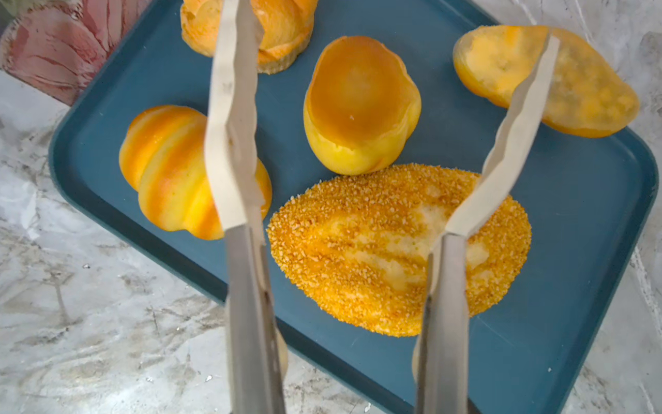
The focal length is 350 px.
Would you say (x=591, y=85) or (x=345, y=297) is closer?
(x=345, y=297)

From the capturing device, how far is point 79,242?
236 millimetres

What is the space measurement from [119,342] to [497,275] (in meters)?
0.241

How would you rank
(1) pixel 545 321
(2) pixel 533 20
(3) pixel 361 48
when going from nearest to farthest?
(3) pixel 361 48 < (1) pixel 545 321 < (2) pixel 533 20

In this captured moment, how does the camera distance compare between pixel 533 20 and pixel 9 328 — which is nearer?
pixel 9 328

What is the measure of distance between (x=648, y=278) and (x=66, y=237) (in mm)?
436

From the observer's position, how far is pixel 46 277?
0.232 m

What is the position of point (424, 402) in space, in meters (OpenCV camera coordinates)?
(0.020, 0.039, 0.072)

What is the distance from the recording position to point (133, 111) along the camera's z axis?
9.53 inches

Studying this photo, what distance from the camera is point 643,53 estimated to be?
0.291 m

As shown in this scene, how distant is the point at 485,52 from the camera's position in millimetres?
236

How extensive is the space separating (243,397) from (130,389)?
0.205 metres

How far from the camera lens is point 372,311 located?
0.196m

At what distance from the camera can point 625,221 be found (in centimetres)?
26.8

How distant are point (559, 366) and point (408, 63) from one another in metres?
0.243

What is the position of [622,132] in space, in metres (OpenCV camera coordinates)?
(0.238, -0.056, 0.269)

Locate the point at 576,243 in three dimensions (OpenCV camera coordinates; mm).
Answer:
(195, 27, 262)

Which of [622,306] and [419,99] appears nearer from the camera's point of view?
[419,99]

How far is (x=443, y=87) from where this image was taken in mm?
263

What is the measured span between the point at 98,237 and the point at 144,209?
60 mm

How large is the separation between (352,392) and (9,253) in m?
0.236

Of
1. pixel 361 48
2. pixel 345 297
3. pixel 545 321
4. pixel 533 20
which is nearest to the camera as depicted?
pixel 345 297

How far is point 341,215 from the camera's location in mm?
196
